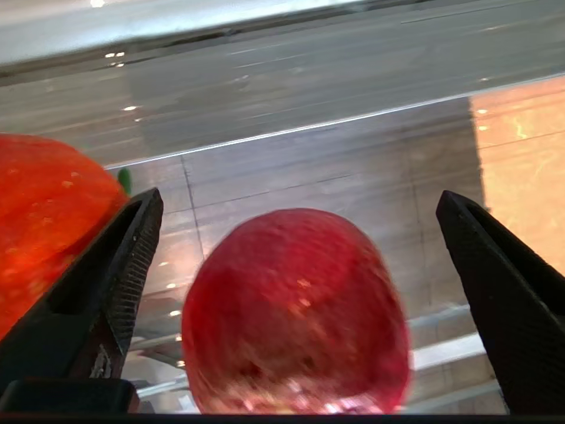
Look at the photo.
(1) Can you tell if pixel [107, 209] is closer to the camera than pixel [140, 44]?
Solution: Yes.
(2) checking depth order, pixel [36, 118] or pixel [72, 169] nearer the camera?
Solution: Pixel [72, 169].
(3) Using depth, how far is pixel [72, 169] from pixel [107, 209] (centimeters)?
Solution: 1.6 centimetres.
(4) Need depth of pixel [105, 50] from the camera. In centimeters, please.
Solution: 21.4 centimetres.
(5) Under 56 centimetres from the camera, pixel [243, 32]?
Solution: Yes.
